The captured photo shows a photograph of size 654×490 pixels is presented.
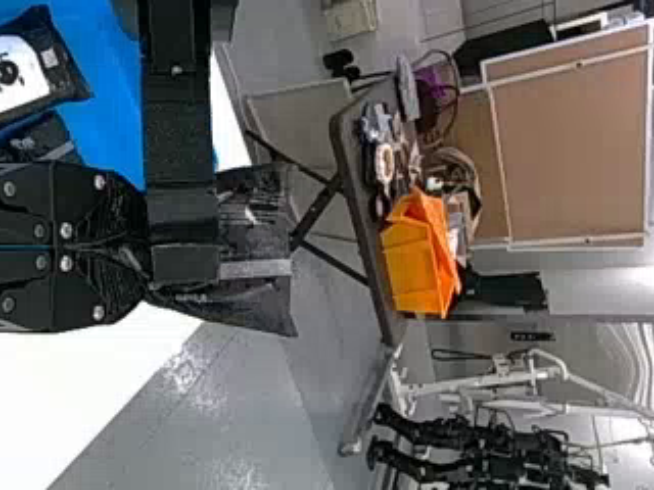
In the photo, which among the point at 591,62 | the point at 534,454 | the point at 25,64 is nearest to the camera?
the point at 25,64

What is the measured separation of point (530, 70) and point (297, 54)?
1.584m

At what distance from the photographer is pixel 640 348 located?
14.572 feet

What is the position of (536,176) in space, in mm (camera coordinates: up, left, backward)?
(505, -1531, -3376)

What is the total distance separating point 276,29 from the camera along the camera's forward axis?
8.280 ft

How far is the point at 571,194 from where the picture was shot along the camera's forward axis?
3.358m

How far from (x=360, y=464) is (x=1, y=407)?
299.4 centimetres

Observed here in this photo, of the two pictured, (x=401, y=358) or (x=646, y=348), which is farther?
(x=646, y=348)

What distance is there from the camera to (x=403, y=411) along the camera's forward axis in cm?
350.2

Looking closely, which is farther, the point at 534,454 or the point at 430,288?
the point at 534,454

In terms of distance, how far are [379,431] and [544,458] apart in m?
1.108

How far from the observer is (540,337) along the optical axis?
4.704m

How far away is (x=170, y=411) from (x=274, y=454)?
0.753 m

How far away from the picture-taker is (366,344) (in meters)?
3.272

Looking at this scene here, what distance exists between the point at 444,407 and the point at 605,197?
2.400 m

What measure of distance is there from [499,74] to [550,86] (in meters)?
0.335

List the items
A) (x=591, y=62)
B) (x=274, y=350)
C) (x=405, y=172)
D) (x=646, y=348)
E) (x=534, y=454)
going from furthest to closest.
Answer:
1. (x=646, y=348)
2. (x=591, y=62)
3. (x=534, y=454)
4. (x=274, y=350)
5. (x=405, y=172)

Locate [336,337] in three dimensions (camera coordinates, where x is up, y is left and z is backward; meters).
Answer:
(-0.588, -0.051, -2.822)

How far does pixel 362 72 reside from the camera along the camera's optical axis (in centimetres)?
319.1

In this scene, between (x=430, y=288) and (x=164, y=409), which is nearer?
(x=430, y=288)

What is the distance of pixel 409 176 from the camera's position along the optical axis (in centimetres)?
158.4

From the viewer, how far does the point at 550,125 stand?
3.179 m

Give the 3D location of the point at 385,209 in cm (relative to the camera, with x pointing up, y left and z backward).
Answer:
(10.9, -17.4, -137.2)
